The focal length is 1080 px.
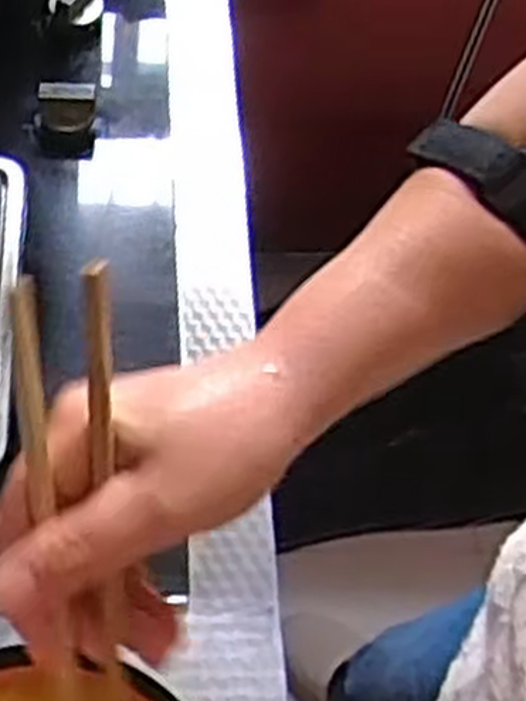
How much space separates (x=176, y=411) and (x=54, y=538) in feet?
0.18

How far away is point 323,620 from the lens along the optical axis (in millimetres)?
1389

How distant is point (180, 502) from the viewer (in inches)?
13.85

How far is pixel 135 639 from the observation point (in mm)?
380

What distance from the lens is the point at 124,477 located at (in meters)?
0.35

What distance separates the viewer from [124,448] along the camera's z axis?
0.36 m

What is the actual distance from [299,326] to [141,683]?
0.446 ft

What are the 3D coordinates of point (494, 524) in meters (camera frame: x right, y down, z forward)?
(0.292, 0.217, 1.484)

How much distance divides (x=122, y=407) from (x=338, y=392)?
0.08 meters

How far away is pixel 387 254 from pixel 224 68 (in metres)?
0.75

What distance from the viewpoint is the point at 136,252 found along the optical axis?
701 mm

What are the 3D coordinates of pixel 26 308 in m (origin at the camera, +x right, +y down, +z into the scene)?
(-0.075, -0.013, 0.338)

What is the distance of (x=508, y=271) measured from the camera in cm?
41.5

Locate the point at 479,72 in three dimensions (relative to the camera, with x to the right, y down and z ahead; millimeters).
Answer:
(256, -329, 1277)

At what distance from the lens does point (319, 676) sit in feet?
4.45

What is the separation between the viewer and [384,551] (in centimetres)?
144.1
